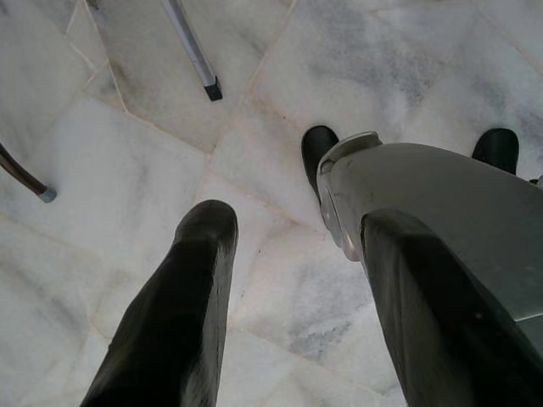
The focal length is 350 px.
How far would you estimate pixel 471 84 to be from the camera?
0.574m

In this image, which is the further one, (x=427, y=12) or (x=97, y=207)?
(x=97, y=207)

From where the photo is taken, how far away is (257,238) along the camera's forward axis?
0.643 m

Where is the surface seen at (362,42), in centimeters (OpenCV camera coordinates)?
(14.5, -27.3, 56.9)

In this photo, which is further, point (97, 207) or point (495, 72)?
point (97, 207)

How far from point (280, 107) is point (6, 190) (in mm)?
544

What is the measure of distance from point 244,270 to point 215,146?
0.238m

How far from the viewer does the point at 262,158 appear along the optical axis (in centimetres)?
61.3

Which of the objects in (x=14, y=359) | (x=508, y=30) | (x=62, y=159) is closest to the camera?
(x=508, y=30)

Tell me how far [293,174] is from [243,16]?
0.910 feet

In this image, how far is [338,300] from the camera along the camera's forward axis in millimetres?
659

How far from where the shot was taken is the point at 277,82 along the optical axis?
587 millimetres

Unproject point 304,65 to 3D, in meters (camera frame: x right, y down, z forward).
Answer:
(0.048, -0.238, 0.580)

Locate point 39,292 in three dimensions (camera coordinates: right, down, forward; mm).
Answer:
(-480, 174, 693)

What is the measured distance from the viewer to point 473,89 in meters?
0.575

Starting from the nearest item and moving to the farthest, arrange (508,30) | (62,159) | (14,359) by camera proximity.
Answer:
(508,30) < (62,159) < (14,359)

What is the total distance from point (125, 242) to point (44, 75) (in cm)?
33.2

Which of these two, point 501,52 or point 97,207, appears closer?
point 501,52

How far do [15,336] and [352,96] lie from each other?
0.832 metres

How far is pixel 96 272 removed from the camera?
67.6 cm

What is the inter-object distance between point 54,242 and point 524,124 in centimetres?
88.6

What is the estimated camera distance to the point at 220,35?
1.883 ft

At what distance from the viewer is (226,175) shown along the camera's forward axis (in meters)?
0.623
